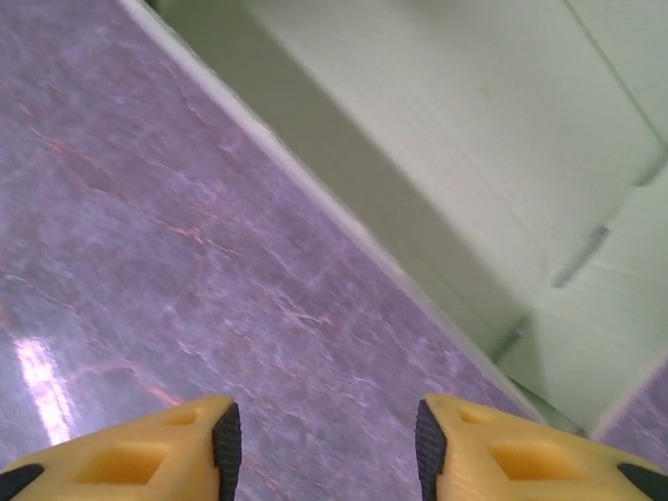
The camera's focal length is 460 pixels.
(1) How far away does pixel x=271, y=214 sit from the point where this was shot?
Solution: approx. 0.315 m
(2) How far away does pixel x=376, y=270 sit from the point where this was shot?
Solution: approx. 0.306 m
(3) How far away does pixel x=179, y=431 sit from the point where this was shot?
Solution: approx. 0.073 m
